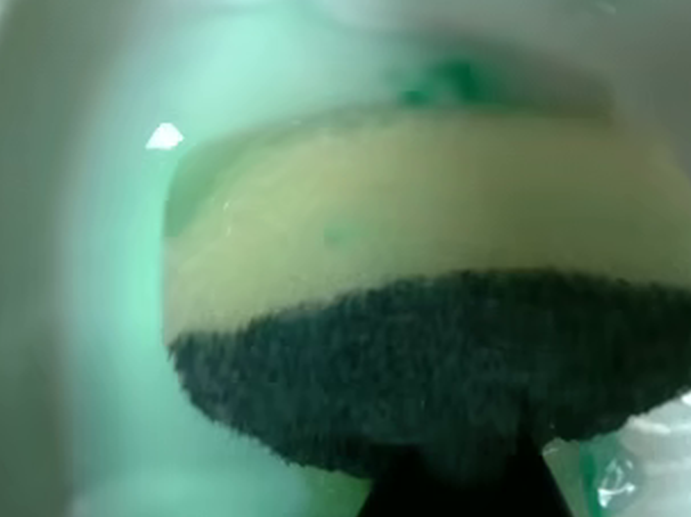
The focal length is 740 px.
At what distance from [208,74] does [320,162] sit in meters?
0.016

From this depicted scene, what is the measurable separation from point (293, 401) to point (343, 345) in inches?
0.40

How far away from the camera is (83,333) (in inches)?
3.86

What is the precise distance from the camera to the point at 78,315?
0.318 feet

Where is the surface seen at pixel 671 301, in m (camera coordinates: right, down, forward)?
(0.042, 0.006, 0.091)

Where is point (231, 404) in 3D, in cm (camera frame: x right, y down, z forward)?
(-1.4, 1.8, 9.8)

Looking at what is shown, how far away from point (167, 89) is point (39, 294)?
3.0 cm

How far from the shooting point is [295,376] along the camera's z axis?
0.307 ft

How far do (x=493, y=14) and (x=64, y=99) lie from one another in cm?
4.8

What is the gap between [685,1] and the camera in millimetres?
83

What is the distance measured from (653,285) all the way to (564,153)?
21 mm

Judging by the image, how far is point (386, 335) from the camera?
89mm

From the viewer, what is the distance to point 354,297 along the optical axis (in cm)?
9.0

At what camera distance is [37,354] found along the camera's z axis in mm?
98

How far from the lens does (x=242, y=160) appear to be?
89mm

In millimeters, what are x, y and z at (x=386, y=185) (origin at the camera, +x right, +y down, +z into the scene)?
(5, -9, 87)

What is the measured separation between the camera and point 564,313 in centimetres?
8.7

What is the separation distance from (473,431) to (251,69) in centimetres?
4.9
